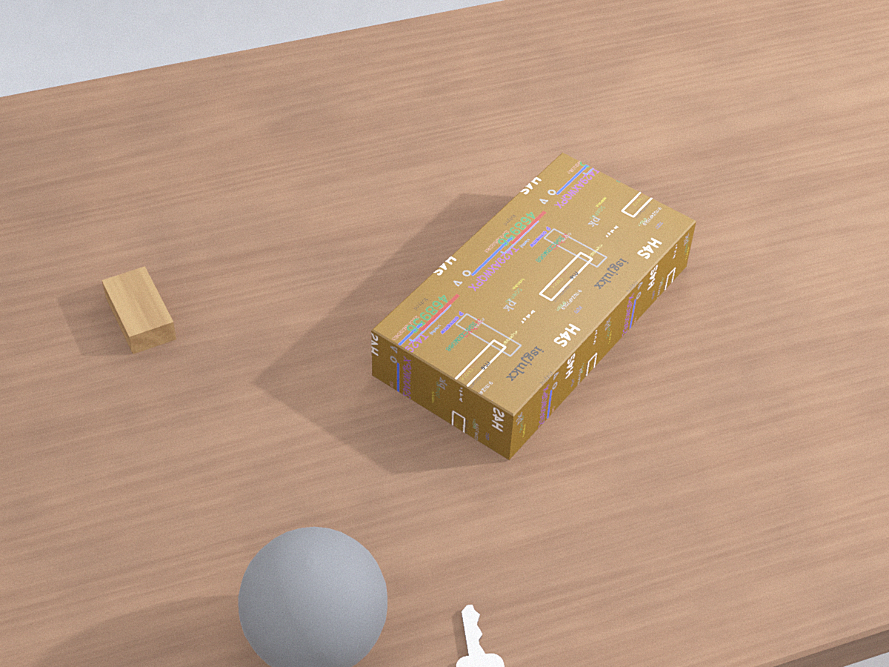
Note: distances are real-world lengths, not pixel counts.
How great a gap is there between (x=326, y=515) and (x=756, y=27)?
0.48m

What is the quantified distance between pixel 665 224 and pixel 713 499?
0.16 m

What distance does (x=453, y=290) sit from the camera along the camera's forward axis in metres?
0.78

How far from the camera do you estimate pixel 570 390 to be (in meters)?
0.79

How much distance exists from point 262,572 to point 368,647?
0.06 metres

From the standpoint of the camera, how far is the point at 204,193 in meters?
0.88

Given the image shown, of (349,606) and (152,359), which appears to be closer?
(349,606)

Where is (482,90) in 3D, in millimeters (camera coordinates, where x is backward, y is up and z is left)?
(-950, 156, -25)

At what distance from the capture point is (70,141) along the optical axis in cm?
90.8

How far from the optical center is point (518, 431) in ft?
2.45

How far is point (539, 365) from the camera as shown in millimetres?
750

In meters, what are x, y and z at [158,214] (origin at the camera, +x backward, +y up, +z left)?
(-0.868, 0.070, 0.168)

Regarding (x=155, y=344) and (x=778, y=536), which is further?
(x=155, y=344)

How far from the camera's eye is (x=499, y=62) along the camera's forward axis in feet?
3.18

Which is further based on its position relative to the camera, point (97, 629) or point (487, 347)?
point (487, 347)

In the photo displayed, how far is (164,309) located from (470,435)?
0.18 meters

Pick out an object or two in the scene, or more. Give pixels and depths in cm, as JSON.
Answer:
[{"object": "box", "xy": [531, 303], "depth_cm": 77.8}]

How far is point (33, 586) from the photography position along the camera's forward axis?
2.301ft
